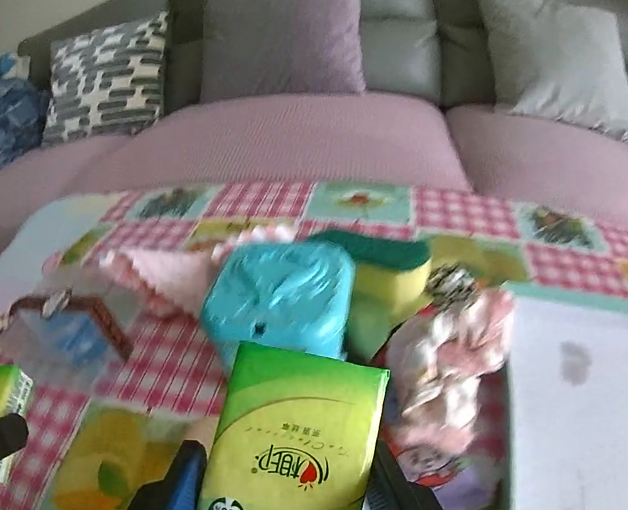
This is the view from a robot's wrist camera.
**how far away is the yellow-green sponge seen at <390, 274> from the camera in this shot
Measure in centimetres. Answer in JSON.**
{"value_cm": 25.4}

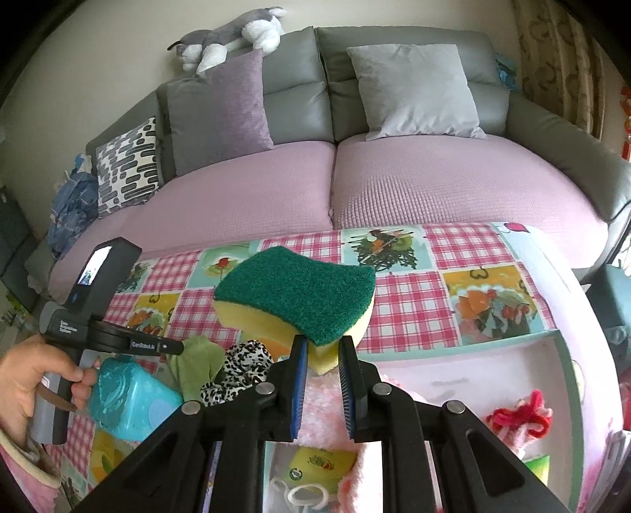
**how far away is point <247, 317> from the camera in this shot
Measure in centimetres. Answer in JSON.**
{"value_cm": 13.8}

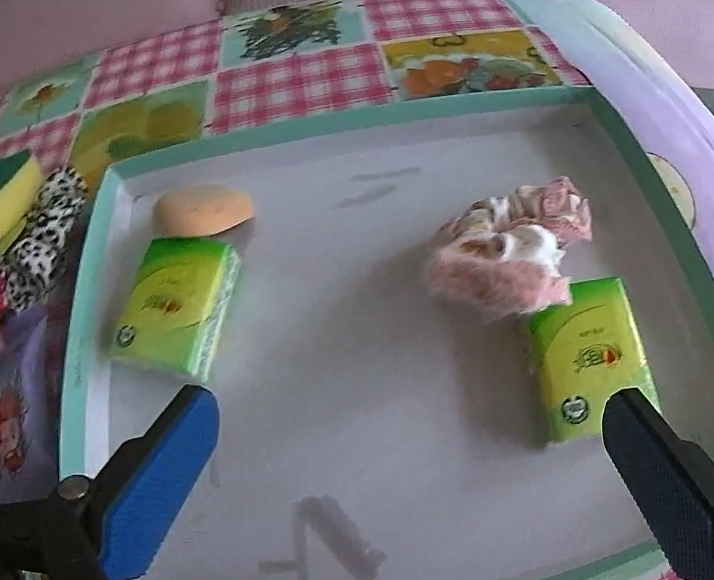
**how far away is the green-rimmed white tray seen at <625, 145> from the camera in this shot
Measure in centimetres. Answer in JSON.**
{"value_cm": 21.0}

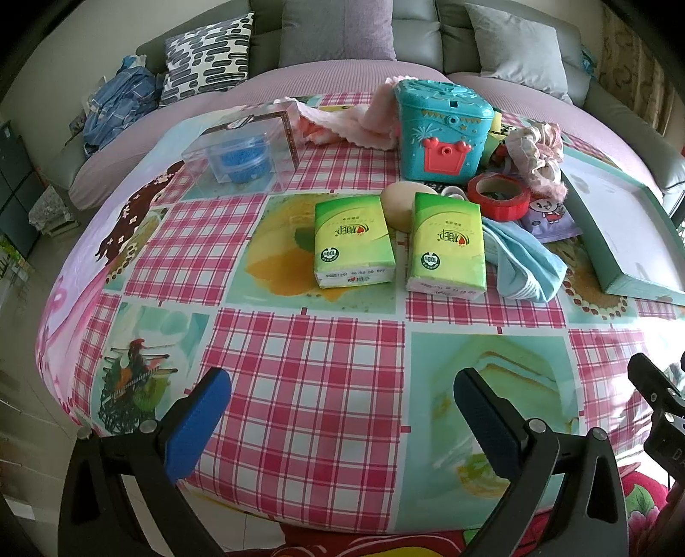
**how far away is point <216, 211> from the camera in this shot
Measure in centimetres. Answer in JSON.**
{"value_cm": 22.7}

